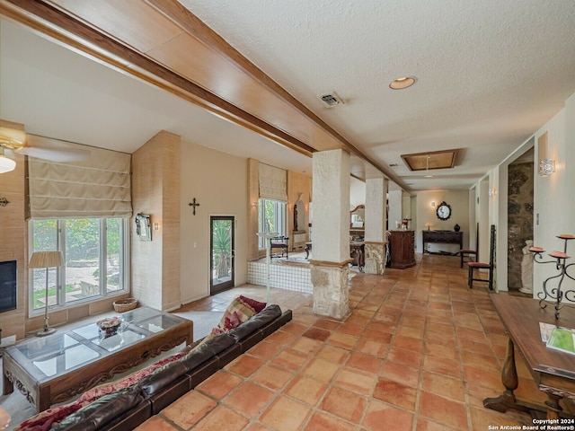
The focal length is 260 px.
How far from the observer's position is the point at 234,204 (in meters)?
6.77

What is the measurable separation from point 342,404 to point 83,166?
5.48 m

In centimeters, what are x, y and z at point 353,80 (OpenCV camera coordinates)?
(54, -111, 210)

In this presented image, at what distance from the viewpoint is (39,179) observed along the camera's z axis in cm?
414

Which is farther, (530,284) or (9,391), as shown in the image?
(530,284)

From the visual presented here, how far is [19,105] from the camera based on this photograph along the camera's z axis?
3.52m

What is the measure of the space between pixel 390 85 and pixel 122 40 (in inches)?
77.4

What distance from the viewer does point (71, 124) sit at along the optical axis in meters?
4.10

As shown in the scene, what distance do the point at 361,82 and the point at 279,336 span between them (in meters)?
2.72

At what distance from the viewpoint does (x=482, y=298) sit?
439 centimetres

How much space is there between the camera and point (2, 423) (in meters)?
0.88

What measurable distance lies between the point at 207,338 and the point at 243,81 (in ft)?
8.37

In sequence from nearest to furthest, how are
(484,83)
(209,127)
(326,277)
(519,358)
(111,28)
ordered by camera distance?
(111,28)
(484,83)
(519,358)
(326,277)
(209,127)

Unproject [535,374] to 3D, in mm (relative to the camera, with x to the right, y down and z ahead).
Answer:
(1205, 776, 1249)

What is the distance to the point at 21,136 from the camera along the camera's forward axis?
7.14ft

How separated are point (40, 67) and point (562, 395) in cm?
529

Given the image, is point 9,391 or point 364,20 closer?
point 364,20

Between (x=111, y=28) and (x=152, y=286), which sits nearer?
(x=111, y=28)

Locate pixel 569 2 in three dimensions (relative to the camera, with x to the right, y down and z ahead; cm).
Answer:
(144, -109, 131)

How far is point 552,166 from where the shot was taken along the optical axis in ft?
9.06

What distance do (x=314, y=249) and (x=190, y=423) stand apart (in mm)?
2557

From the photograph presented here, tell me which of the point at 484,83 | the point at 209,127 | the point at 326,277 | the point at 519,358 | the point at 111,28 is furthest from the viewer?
the point at 209,127

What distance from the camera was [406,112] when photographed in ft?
9.09
